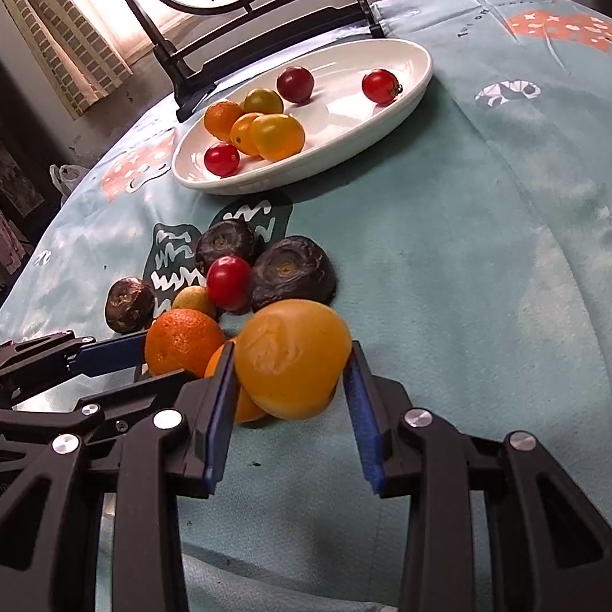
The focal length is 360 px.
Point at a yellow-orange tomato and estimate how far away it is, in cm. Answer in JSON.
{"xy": [294, 347], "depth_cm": 9.6}
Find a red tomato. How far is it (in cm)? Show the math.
Location: (230, 274)
Edge pixels: (225, 309), (230, 255)
Size in pixels = sqrt((230 - 225)^2 + (309 - 255)^2) = 54 px
Physical size ≈ 3.0 cm
Distance from the camera = focal length * physical size / size in pixels = 360 * 3.0 / 54 = 20.0 cm
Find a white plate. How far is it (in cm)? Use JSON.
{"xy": [342, 63], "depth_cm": 34.8}
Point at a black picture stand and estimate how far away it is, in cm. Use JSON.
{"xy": [191, 84], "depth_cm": 55.9}
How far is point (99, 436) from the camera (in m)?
0.104
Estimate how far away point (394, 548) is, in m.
0.086
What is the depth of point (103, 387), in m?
0.208
